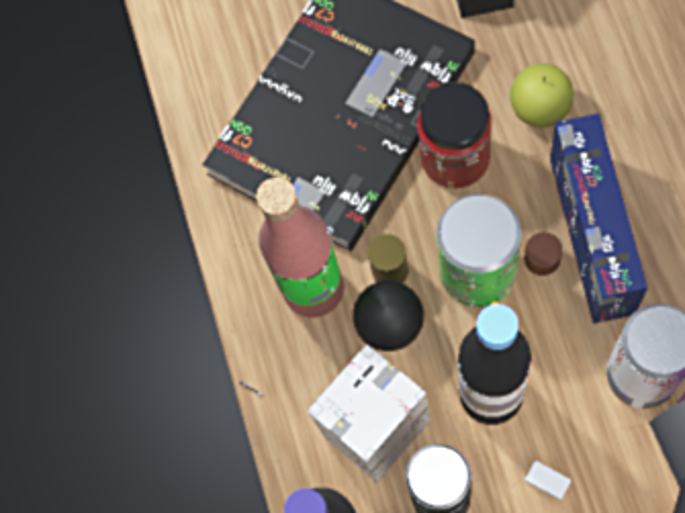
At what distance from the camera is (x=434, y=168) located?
113.2cm

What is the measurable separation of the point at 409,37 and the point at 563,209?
0.233 metres

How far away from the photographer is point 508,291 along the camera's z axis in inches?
43.81

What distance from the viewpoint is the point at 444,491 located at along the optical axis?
93.6 centimetres

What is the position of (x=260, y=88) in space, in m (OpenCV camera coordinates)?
(-0.080, -0.165, 1.197)

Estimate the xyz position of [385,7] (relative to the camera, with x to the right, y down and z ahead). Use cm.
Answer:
(4.4, -25.0, 121.4)

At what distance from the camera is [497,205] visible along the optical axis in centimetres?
103.9

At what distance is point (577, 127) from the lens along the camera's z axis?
3.560ft

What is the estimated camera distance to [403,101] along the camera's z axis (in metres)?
1.177

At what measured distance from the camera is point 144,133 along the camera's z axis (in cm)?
191.4

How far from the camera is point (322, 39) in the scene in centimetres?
120.9
